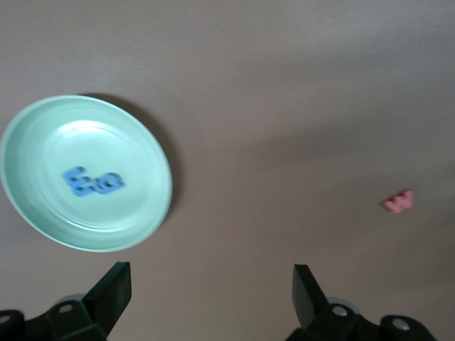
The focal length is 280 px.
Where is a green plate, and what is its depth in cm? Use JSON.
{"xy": [86, 172], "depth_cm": 34.7}
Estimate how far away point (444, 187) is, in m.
0.37
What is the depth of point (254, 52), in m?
0.31
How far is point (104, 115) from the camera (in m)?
0.32
